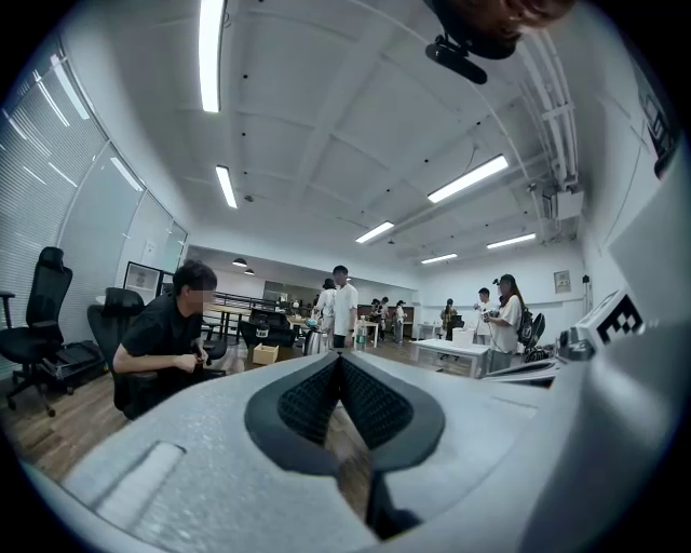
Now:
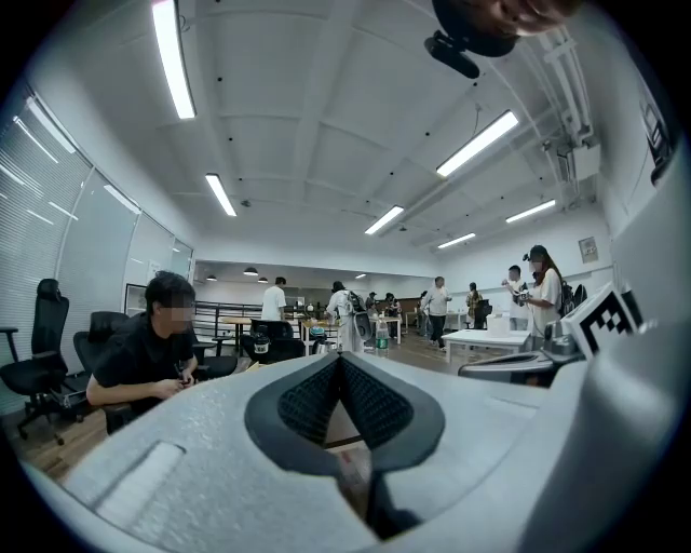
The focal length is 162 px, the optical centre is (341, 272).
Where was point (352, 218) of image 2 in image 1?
[345, 226]
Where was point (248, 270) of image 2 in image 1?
[238, 261]
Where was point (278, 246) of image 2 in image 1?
[271, 242]
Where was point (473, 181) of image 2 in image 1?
[461, 208]
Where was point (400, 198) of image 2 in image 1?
[392, 214]
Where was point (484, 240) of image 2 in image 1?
[464, 261]
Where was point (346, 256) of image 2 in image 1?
[334, 260]
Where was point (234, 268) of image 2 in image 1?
[224, 257]
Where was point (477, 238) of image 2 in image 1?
[459, 258]
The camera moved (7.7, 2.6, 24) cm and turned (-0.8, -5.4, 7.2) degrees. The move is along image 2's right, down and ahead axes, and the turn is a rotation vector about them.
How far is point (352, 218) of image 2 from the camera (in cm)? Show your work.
Match in image 1: (345, 226)
Lens distortion: small
Corrected for the turn = (345, 226) rotated by (0.8, 5.4, -7.2) degrees = (354, 222)
Disparity in y = 222 - 218 = 4 px, too small to triangulate
Depth by eye ~ 467.0 cm
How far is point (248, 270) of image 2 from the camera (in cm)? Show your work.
Match in image 1: (238, 261)
Lens distortion: too large to triangulate
Depth by eye ~ 488.9 cm
